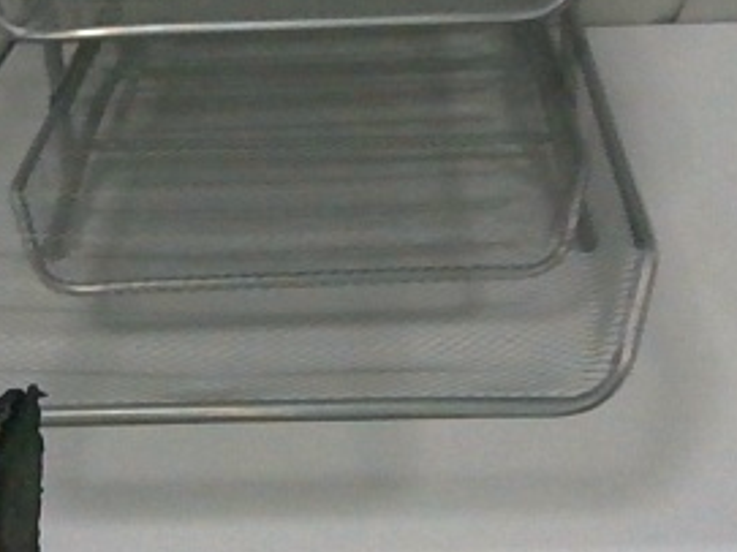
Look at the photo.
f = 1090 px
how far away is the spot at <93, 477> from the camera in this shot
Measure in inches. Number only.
17.3

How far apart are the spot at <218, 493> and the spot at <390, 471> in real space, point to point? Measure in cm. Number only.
6.8

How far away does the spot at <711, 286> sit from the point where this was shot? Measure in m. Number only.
0.529

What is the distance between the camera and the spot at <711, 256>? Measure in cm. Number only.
54.9

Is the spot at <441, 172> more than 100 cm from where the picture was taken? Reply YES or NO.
NO

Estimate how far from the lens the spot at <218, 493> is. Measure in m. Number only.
0.434

